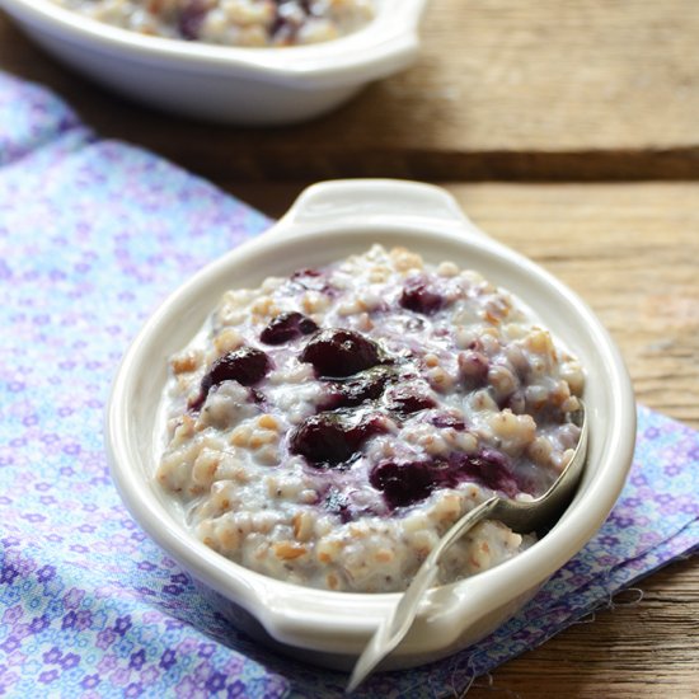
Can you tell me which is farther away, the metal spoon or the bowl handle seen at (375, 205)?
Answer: bowl handle
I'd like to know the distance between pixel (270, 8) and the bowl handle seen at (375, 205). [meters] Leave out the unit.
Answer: 0.12
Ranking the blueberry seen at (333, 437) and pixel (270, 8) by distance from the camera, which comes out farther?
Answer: pixel (270, 8)
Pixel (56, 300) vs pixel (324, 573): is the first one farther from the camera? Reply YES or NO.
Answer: YES
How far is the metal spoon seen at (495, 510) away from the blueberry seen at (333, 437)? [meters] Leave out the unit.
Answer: 0.04
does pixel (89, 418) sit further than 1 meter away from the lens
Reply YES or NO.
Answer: NO
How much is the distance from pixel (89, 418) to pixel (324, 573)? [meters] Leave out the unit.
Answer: 0.11
